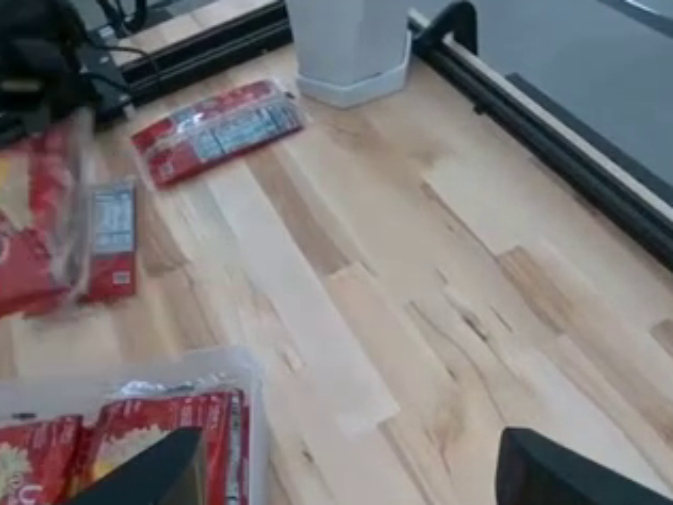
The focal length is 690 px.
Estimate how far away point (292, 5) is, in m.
0.667
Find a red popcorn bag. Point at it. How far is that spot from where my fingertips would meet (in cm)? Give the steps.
Where the fingertips would meet: pixel (354, 458), depth ≈ 10.9 cm
Red popcorn bag: pixel (214, 131), depth ≈ 73.3 cm
Forward = object depth − fingertip depth = 73.3 − 10.9 = 62.4 cm
Right of the fingertips ≈ -8.8 cm
Down from the fingertips ≈ -24.1 cm
Straight-line distance = √(forward² + right² + down²) = √(62.4² + (-8.8)² + (-24.1)²) = 67.5 cm
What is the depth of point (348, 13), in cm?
64.6
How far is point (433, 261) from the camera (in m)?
0.565
